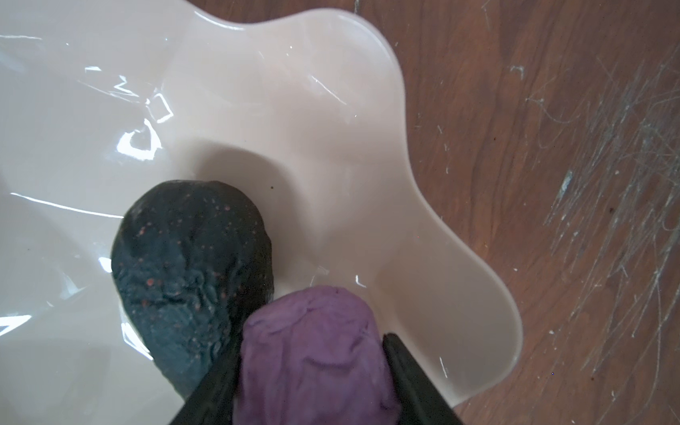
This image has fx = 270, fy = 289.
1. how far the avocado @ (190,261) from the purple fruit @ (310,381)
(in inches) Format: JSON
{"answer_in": 2.0}
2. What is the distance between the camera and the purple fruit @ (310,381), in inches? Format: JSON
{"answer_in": 2.8}
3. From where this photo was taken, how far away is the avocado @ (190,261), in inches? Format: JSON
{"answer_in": 3.3}
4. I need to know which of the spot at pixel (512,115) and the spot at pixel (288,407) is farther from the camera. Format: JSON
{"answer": "spot at pixel (512,115)"}
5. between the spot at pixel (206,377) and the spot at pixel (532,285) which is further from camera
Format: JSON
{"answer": "spot at pixel (532,285)"}
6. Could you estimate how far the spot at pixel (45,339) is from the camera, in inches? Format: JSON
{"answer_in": 4.7}
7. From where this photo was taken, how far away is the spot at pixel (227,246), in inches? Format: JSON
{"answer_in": 3.6}
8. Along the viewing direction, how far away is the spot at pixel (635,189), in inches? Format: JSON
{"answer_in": 6.9}
